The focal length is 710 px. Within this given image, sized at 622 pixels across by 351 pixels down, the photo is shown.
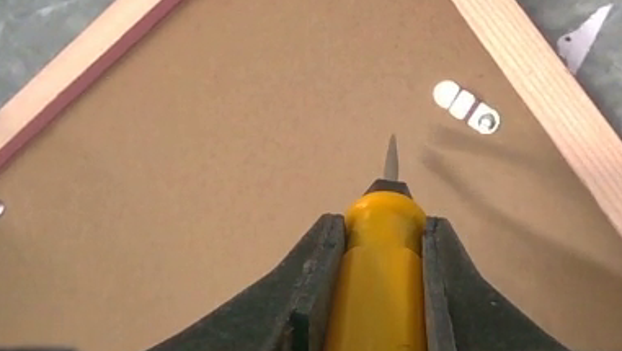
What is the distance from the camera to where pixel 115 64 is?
28.7 cm

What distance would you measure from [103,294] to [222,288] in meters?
0.05

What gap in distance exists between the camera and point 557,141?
0.623 ft

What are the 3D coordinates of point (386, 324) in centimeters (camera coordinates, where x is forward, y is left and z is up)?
(10.5, -1.1, -2.2)

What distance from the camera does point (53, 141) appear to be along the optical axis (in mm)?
299

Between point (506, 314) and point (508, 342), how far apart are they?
1.0cm

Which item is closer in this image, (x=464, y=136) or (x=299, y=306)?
(x=299, y=306)

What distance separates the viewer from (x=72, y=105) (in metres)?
0.30

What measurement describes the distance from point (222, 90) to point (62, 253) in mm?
93

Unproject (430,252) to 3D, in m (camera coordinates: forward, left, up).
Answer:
(0.118, -0.020, -0.013)

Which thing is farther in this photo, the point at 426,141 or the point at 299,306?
the point at 426,141

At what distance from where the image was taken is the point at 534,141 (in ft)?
0.67

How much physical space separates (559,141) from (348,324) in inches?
4.31

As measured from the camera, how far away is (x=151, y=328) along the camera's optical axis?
265mm

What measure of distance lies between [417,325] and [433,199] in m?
0.12

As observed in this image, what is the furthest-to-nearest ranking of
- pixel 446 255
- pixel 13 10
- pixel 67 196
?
1. pixel 13 10
2. pixel 67 196
3. pixel 446 255

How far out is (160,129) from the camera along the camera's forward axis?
0.27m

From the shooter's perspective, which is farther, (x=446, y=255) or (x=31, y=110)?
(x=31, y=110)

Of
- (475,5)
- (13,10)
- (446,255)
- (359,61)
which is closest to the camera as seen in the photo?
(446,255)

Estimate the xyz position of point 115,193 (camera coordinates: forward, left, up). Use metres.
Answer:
(0.280, 0.072, -0.006)

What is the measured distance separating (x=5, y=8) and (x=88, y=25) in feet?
0.18

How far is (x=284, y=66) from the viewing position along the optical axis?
24.9cm

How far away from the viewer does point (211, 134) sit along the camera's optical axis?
10.26 inches
